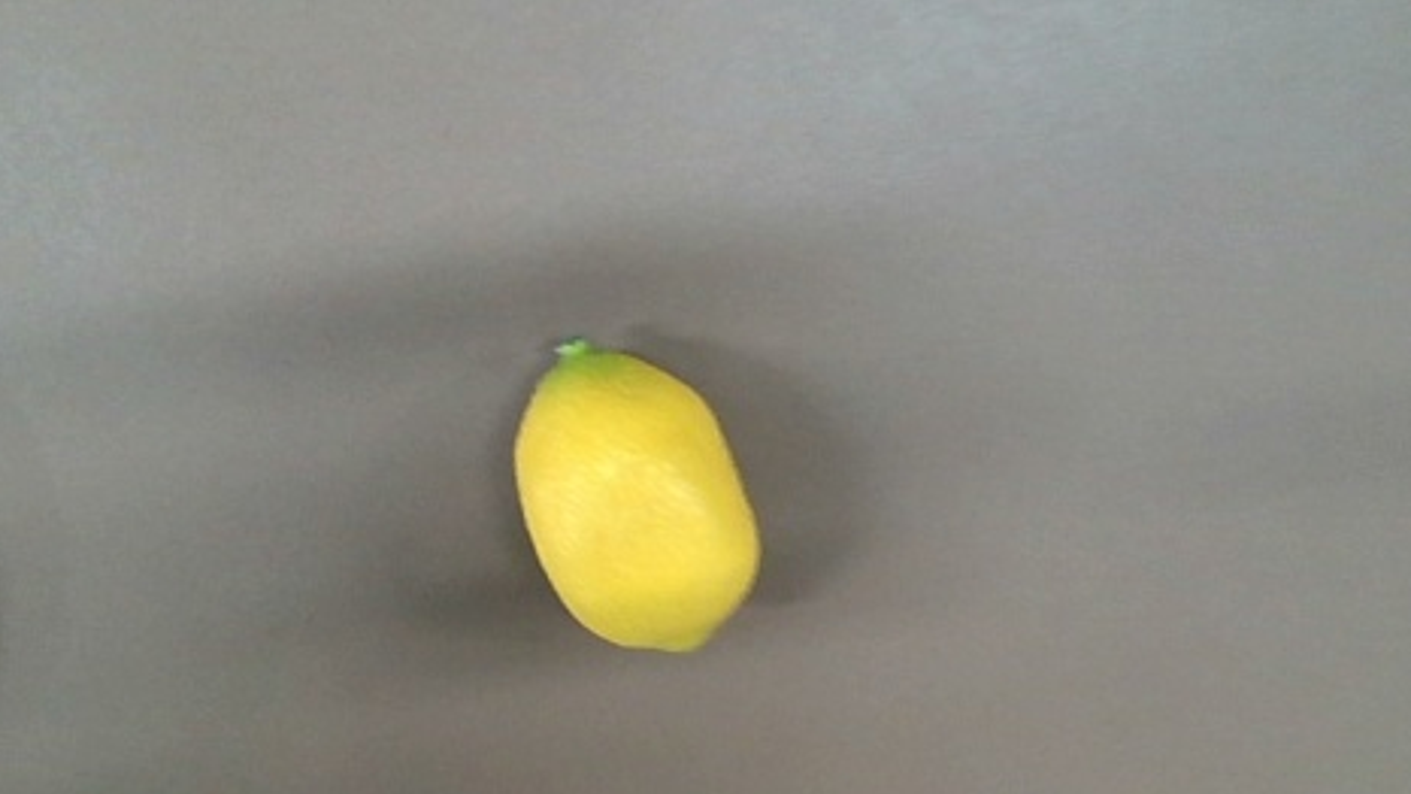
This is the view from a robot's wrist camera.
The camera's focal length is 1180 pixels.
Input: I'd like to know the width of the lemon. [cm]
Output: 5.9 cm
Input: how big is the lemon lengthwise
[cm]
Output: 9.7 cm
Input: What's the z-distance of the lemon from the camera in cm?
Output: 30.8 cm
